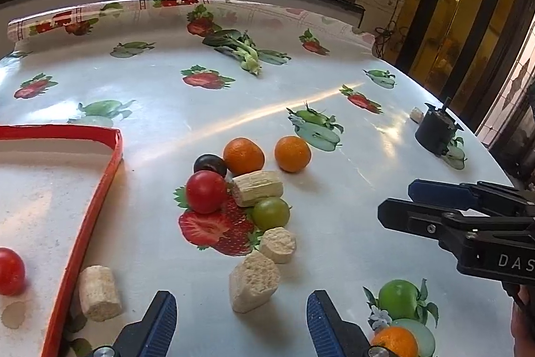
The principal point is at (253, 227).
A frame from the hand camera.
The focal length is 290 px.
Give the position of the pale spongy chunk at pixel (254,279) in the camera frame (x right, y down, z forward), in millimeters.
(8, 33, 166)
